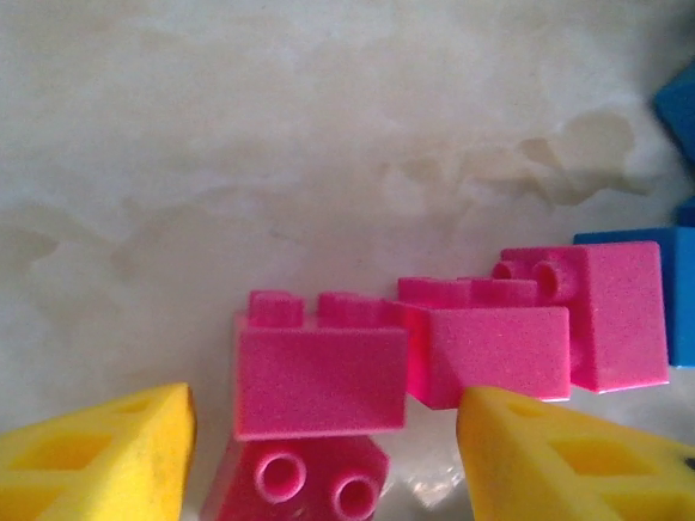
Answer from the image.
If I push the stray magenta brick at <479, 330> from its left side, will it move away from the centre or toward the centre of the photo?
away from the centre
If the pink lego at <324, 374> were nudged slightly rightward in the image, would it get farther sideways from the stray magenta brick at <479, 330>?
no
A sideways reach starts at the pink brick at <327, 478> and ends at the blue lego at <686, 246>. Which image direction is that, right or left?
right
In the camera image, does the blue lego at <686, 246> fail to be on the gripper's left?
yes
